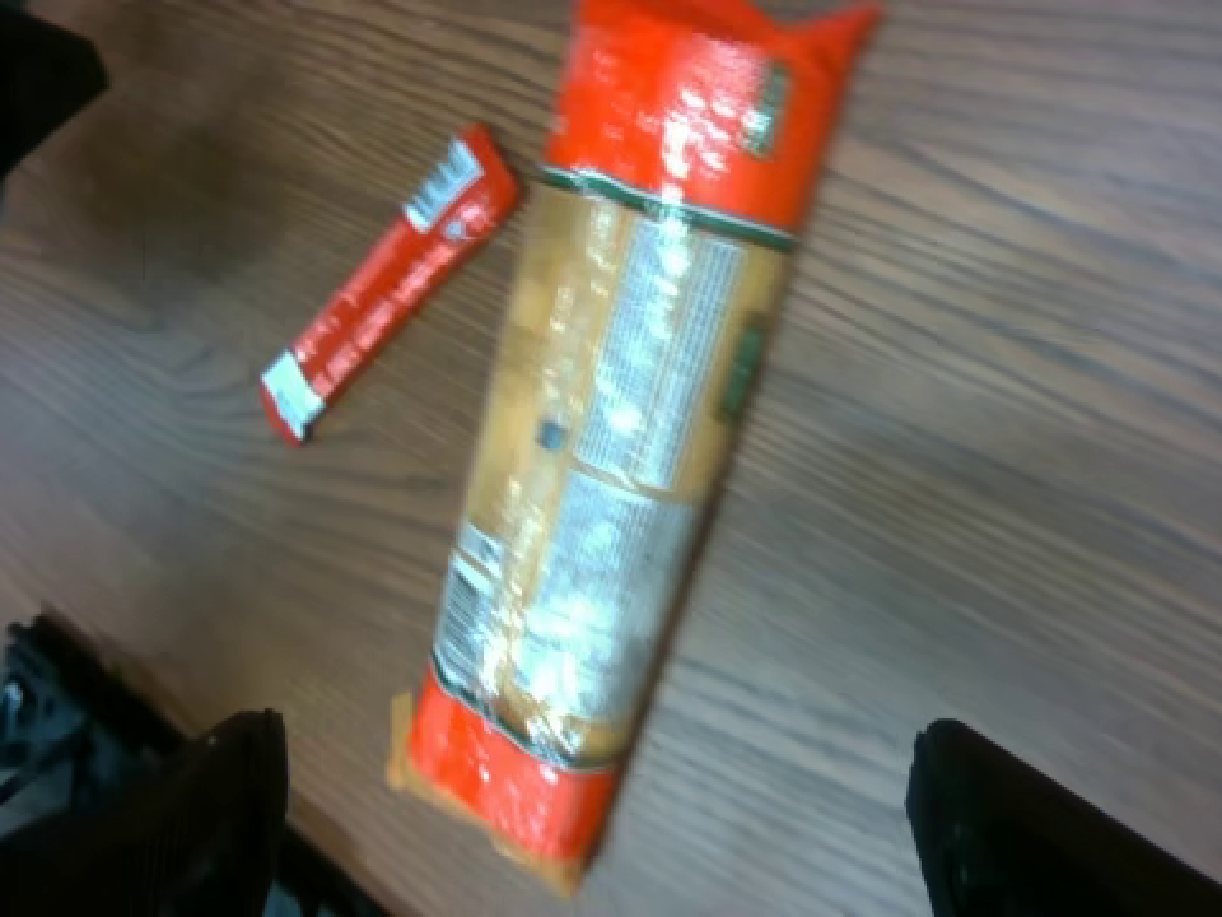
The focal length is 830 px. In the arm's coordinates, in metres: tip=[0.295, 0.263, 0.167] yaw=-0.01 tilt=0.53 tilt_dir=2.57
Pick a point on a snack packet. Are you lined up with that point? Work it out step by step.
Snack packet: pixel (703, 87)
Spot straight below the gripper: (863, 489)
Gap right in the image ≈ -0.042 m
Gap up in the image ≈ 0.112 m
Image right, in the arm's axes = (cos(yaw), sin(yaw)) = (cos(-0.01), sin(-0.01)) = (1.000, -0.010)
Image up, in the arm's axes = (-sin(yaw), cos(yaw)) = (0.010, 1.000)
Move = gap right × image right + gap up × image up = -0.042 × (1.000, -0.010) + 0.112 × (0.010, 1.000) = (-0.041, 0.112) m
New position = tip + move = (0.295, 0.263) + (-0.041, 0.112) = (0.254, 0.375) m
Distance to move = √((-0.041)² + 0.112²) = 0.119 m
Lined up (within 0.02 m)? 0.119 ≥ 0.02, so no
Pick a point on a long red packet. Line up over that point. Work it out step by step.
Long red packet: pixel (467, 199)
Spot straight below the gripper: (863, 489)
Gap right in the image ≈ -0.139 m
Gap up in the image ≈ 0.092 m
Image right, in the arm's axes = (cos(yaw), sin(yaw)) = (cos(-0.01), sin(-0.01)) = (1.000, -0.010)
Image up, in the arm's axes = (-sin(yaw), cos(yaw)) = (0.010, 1.000)
Move = gap right × image right + gap up × image up = -0.139 × (1.000, -0.010) + 0.092 × (0.010, 1.000) = (-0.138, 0.093) m
New position = tip + move = (0.295, 0.263) + (-0.138, 0.093) = (0.157, 0.356) m
Distance to move = √((-0.138)² + 0.093²) = 0.166 m
Lined up before moving (within 0.02 m)? 0.166 ≥ 0.02, so no
